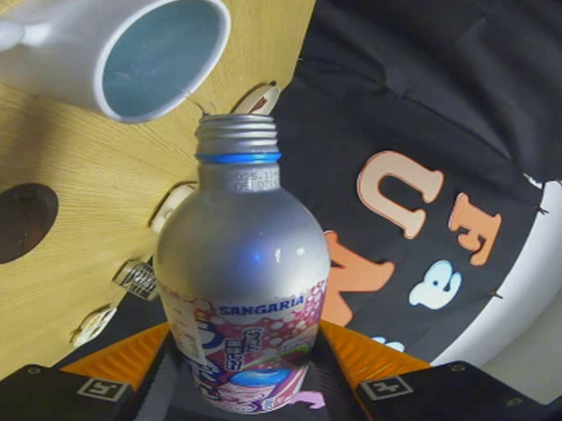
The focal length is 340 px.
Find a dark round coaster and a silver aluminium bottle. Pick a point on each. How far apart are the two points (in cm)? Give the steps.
Dark round coaster: at (13, 222), depth ≈ 24.8 cm
Silver aluminium bottle: at (240, 260), depth ≈ 8.6 cm
Gap across the image ≈ 22.1 cm
Depth gap = 24.8 - 8.6 = 16.2 cm
Straight-line distance = √(gap across the image² + depth gap²) = √(22.1² + 16.2²) = 27.4 cm
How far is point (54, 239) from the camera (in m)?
0.361
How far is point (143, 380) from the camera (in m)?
0.084
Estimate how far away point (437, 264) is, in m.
0.975
